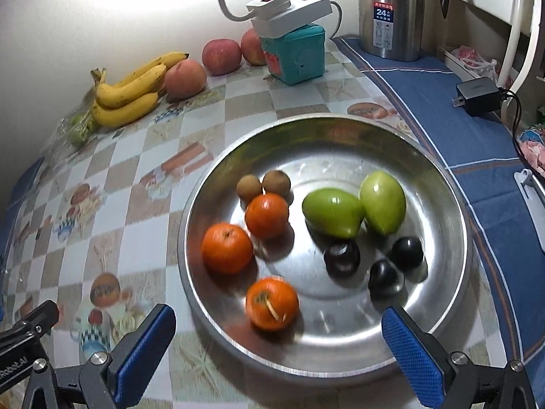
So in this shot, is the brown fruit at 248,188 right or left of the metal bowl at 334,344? left
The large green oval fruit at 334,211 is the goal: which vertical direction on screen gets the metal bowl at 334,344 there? up
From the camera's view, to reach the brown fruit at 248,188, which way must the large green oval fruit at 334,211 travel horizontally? left
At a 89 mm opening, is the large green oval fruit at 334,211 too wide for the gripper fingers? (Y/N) N
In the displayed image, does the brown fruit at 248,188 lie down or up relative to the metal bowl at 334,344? up
